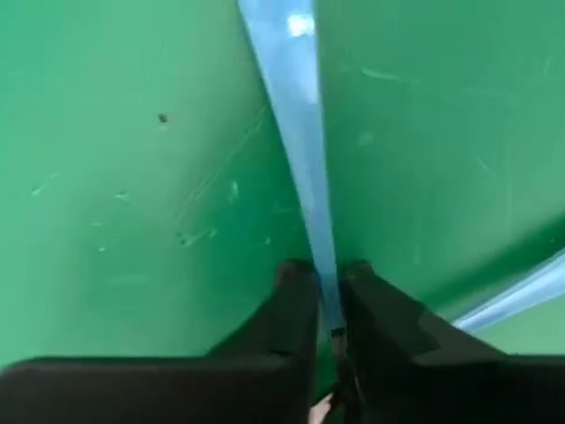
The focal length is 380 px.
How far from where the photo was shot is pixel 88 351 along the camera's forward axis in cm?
9.1

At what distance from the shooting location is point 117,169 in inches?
3.27

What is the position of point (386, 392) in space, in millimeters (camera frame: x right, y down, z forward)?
(19, 34, 70)

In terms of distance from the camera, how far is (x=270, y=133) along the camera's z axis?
8.2cm

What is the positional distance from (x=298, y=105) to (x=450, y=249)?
0.166 feet

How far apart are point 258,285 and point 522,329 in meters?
0.07

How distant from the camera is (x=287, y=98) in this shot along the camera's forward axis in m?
0.08

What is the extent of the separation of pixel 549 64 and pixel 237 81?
0.07 metres

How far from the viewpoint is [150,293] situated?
89mm

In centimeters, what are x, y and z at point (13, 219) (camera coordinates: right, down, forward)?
(-5.8, 0.2, 8.4)

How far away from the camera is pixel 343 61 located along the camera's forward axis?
3.23 inches

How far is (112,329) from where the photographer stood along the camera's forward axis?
0.09 metres

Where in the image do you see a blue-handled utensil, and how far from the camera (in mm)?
(296, 154), 84 mm

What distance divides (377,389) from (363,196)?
0.136 feet

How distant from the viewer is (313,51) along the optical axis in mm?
80
